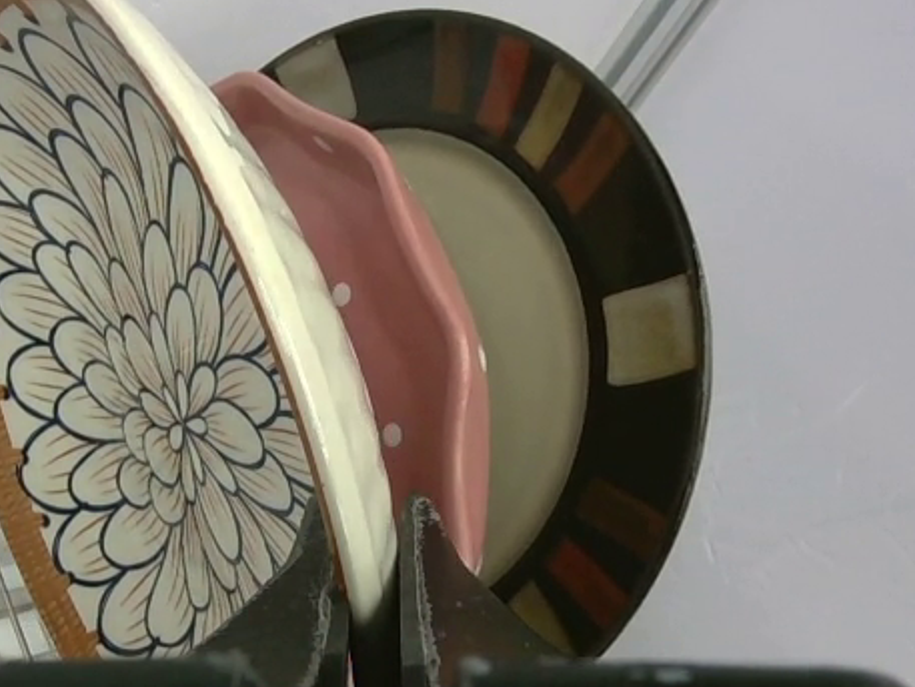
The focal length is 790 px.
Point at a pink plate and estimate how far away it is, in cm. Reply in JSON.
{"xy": [367, 231], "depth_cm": 17.7}
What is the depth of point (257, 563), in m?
0.186
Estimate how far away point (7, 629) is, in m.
0.551
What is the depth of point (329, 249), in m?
0.185
